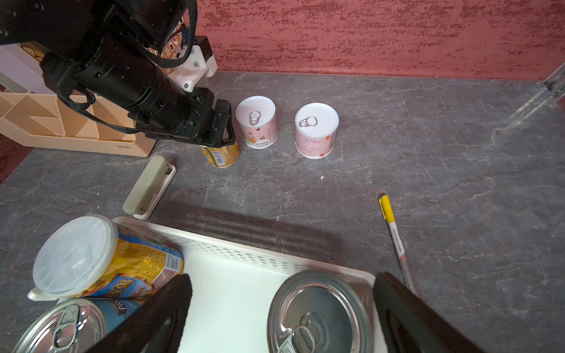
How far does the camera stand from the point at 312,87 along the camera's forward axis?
48.0 centimetres

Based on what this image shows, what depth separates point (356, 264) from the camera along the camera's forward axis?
28.5 cm

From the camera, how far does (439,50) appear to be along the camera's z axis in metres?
0.444

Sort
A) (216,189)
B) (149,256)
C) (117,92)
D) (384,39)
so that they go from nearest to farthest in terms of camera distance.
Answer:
(117,92) < (149,256) < (216,189) < (384,39)

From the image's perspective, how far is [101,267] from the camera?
0.174m

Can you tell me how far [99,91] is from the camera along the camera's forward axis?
0.183 metres

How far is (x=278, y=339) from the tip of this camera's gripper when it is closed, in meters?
0.103

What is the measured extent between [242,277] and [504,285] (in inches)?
13.77

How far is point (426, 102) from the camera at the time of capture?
42.4 cm

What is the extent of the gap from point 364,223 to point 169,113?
312 mm

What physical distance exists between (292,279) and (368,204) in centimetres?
20.3

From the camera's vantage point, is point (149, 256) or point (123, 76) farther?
point (149, 256)

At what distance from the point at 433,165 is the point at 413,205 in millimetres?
90

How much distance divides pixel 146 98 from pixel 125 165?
0.898 ft

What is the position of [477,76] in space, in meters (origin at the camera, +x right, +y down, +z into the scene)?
(0.475, -0.216, 0.473)

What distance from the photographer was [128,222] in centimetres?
25.7

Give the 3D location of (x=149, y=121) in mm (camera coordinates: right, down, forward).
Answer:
(-159, -60, 243)

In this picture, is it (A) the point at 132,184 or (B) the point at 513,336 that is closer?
(B) the point at 513,336

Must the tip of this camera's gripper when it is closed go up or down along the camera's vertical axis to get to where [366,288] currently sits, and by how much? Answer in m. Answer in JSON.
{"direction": "down", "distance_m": 0.061}

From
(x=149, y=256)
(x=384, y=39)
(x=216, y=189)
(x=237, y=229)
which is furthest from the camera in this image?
(x=384, y=39)

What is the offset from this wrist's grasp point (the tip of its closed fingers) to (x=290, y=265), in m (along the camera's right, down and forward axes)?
(0.013, 0.051, 0.138)

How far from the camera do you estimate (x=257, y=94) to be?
48.4cm

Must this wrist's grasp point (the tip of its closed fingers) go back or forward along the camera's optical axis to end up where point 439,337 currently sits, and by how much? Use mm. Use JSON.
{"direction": "back", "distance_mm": 37}

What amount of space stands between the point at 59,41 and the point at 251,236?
277 millimetres

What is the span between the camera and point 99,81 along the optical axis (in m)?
0.174

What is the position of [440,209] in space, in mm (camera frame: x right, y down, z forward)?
(256, 53, 313)

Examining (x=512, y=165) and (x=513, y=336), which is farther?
(x=512, y=165)
